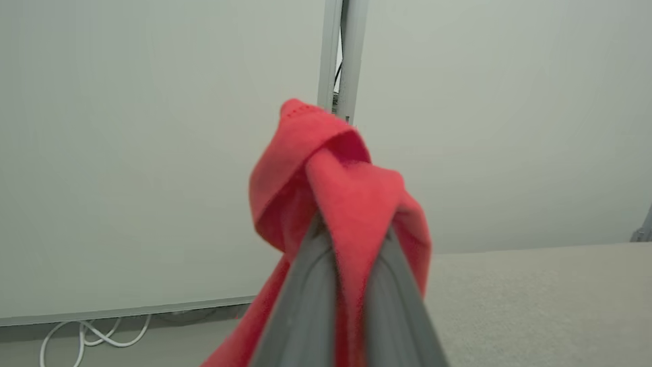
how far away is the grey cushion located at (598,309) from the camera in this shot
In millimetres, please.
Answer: 356 millimetres
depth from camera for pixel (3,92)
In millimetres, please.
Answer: 522 millimetres
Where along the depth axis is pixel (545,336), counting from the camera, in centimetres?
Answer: 31.9 centimetres
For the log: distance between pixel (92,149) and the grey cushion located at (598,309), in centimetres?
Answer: 77.8 centimetres
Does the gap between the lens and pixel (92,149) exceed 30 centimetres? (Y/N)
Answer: Y
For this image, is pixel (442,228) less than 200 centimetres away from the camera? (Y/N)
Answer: Y
